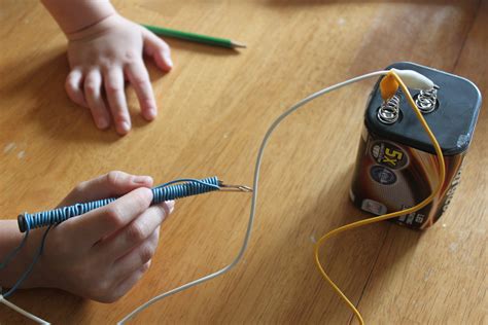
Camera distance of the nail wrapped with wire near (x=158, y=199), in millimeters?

592 millimeters

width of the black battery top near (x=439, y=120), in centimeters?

5.8 centimeters

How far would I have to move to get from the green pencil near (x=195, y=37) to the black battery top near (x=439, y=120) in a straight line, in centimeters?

27.3 centimeters

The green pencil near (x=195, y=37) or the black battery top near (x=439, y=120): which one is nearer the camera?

The black battery top

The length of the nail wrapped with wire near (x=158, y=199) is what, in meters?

0.161 meters

